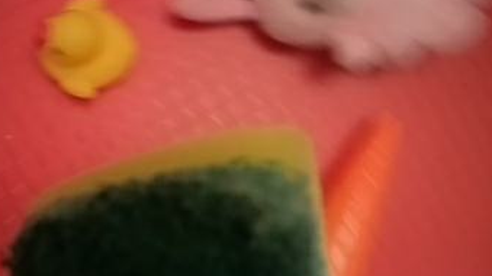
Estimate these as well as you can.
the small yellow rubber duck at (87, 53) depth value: 17 centimeters.
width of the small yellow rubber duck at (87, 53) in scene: 3 centimeters.
